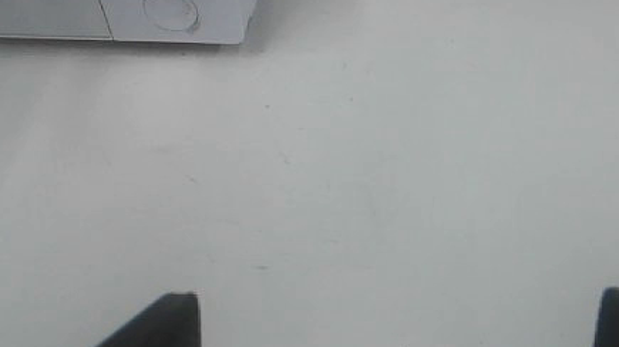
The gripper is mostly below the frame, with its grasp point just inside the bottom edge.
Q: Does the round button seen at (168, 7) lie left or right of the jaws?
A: Left
